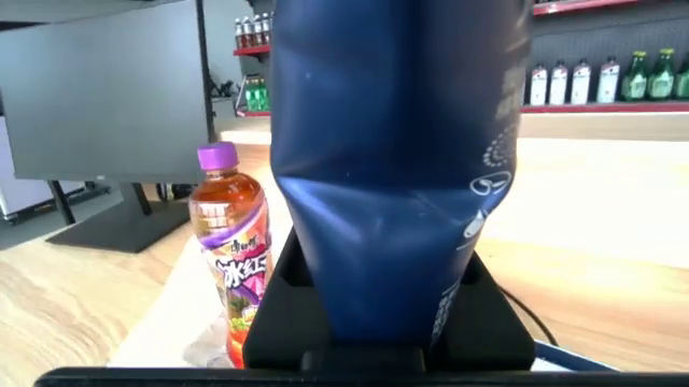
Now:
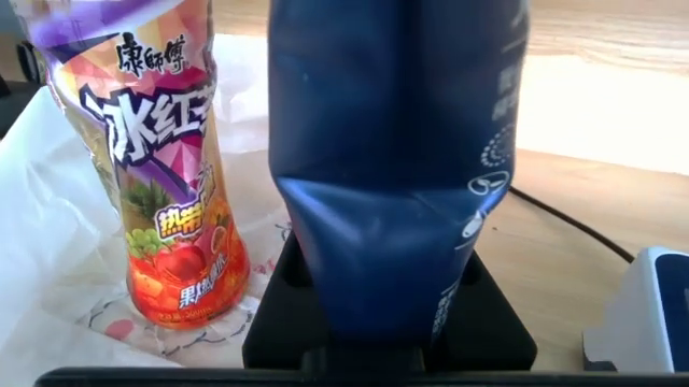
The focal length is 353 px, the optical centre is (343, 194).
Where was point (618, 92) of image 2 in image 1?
[581, 197]
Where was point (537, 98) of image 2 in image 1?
[520, 201]
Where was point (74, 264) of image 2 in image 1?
[199, 334]
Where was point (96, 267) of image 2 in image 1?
[209, 335]
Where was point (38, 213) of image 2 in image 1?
[185, 305]
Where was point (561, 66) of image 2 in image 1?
[531, 178]
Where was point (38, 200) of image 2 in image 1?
[185, 298]
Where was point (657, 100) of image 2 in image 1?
[614, 202]
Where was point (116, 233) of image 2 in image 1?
[220, 314]
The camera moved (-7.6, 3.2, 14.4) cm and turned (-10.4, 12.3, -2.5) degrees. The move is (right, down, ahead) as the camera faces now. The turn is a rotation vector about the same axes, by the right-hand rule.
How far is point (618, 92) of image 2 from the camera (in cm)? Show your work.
Same point in image 1: (581, 197)
Lens distortion: small
Without the rotation = (581, 197) rotated by (10.4, -12.3, 2.5) degrees = (486, 143)
Shift in x = 486 - 618 = -132 px
Pixels from centre = 486 - 343 = 143 px
Depth = (focal length * move right - pixels from centre * move ahead) / shift = (353 * (-7.6) - 143 * 14.4) / (-132) = (-2682.8 - 2059.2) / (-132) = -4742 / (-132) = 35.9 cm
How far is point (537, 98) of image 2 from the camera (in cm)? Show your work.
Same point in image 1: (520, 201)
Lens distortion: small
Without the rotation = (520, 201) rotated by (10.4, -12.3, 2.5) degrees = (435, 144)
Shift in x = 435 - 537 = -102 px
Pixels from centre = 435 - 343 = 92 px
Depth = (focal length * move right - pixels from centre * move ahead) / shift = (353 * (-7.6) - 92 * 14.4) / (-102) = (-2682.8 - 1324.8) / (-102) = -4007.6 / (-102) = 39.3 cm
